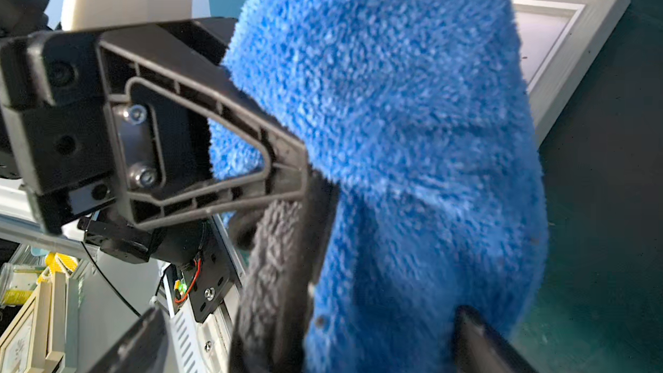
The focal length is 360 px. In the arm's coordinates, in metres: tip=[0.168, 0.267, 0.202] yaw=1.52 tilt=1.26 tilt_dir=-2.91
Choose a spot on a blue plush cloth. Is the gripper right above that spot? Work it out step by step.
Blue plush cloth: pixel (376, 46)
Where the gripper would land: (298, 349)
Offset right in the picture ~ 0.051 m
Offset up in the picture ~ 0.046 m
Picture right, in the arm's axes = (cos(yaw), sin(yaw)) = (cos(1.52), sin(1.52)) = (0.051, 0.999)
Picture up, in the arm's axes = (-sin(yaw), cos(yaw)) = (-0.999, 0.051)
Move = offset right * picture right + offset up * picture up = 0.051 * (0.051, 0.999) + 0.046 * (-0.999, 0.051) = (-0.043, 0.053) m
New position = tip + move = (0.168, 0.267) + (-0.043, 0.053) = (0.125, 0.320) m
Distance to move = sqrt((-0.043)**2 + 0.053**2) = 0.068 m
Lined up (within 0.02 m)? 0.068 >= 0.02, so no
